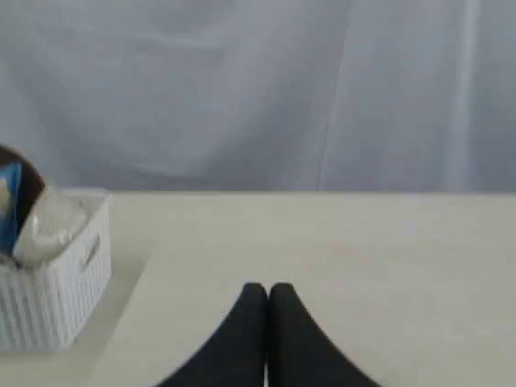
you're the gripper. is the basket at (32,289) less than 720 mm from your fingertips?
yes

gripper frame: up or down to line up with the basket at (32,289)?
down

